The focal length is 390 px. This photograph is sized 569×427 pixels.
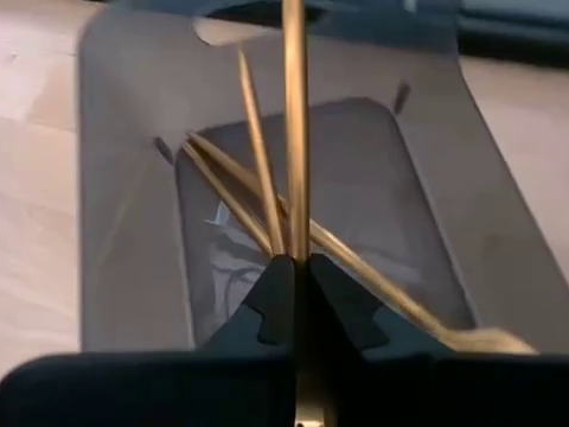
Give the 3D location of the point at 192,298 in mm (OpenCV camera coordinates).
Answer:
(-43, 39, 176)

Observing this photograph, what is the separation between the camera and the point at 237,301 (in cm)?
17.4

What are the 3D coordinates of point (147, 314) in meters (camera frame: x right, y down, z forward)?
(-0.063, 0.047, 0.174)

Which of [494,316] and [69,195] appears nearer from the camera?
[494,316]

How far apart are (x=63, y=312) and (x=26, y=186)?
7.7 centimetres

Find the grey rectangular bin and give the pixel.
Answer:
[125,178]

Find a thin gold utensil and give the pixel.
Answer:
[294,131]

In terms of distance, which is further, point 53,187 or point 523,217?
point 53,187

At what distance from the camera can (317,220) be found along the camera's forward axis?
18.6cm

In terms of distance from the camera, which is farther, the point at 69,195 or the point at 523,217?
the point at 69,195

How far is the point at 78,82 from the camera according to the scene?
9.02 inches

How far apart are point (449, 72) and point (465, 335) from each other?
0.450 ft

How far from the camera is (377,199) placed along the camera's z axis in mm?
188

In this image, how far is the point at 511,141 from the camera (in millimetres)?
194

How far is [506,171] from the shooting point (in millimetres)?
189

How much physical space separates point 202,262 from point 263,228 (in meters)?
0.034

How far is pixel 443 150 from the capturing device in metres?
0.195

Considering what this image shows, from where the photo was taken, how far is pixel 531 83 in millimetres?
206

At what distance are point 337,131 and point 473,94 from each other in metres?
0.074
